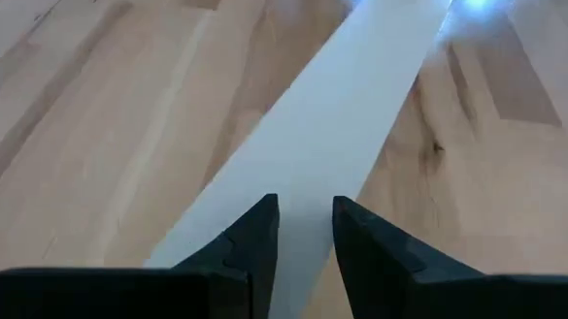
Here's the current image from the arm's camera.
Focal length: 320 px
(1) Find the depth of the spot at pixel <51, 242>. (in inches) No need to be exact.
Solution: It's about 6 inches away.
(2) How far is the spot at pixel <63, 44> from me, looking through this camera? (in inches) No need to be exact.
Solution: Estimated at 9 inches.
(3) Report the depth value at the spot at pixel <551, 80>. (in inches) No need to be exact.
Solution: Its depth is about 10 inches.
